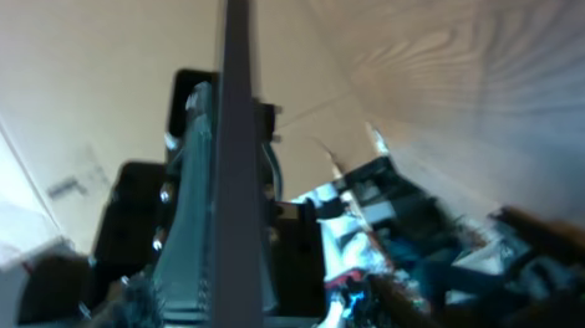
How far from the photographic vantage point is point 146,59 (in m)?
0.767

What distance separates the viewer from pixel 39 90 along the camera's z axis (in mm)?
753

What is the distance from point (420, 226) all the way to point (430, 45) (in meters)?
3.100

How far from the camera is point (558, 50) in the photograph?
0.831 ft

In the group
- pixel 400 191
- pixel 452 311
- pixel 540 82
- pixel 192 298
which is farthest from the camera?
pixel 400 191

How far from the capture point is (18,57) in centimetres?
74.1

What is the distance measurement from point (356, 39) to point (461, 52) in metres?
0.284

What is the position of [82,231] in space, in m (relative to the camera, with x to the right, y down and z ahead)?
(-0.428, 0.138, 0.803)

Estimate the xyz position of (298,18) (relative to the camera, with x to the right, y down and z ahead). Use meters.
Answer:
(0.011, -0.294, 0.798)

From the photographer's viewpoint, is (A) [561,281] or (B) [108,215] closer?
(B) [108,215]

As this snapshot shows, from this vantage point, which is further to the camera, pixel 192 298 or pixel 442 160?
pixel 442 160

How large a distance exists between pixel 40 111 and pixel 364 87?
628 mm

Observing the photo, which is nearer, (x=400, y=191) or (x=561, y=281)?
(x=561, y=281)

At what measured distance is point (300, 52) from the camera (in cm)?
81.1

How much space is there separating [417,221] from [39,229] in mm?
2967

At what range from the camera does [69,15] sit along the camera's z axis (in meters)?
0.739

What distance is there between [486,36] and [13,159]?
0.843 m

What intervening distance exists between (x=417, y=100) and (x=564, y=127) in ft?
0.807

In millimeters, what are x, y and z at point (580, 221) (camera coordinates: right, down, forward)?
(227, 45, 333)

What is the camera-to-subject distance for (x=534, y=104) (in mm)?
305

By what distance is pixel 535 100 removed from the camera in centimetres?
30.0

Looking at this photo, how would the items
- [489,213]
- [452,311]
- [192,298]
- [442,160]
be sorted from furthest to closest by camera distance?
[442,160], [489,213], [452,311], [192,298]

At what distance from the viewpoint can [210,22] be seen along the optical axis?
77.3 centimetres
